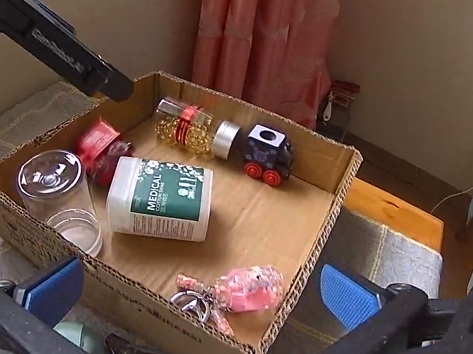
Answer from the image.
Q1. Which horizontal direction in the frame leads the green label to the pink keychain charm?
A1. Right.

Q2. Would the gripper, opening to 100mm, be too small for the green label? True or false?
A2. False.

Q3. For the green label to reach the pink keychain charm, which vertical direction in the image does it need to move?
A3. Down.

